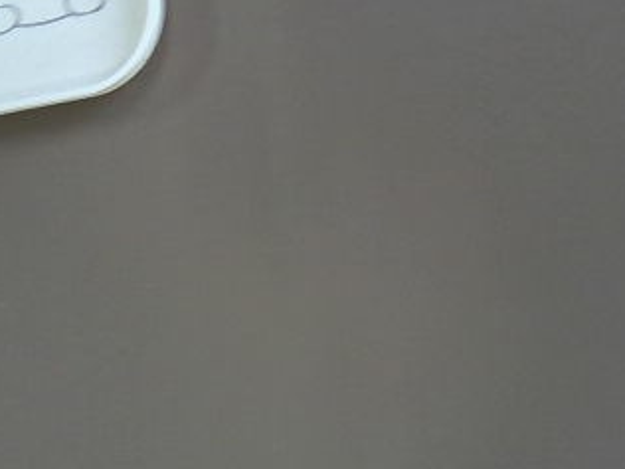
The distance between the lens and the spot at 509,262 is 0.31 metres.
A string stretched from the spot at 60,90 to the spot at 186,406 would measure 0.13 metres.
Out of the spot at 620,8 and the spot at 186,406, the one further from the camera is the spot at 186,406.
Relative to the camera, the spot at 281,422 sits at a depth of 0.33 metres.
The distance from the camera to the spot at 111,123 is 0.36 metres.
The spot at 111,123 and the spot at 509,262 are 0.16 metres apart.
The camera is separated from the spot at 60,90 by 0.37 metres.
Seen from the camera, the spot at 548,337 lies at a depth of 0.30 metres.
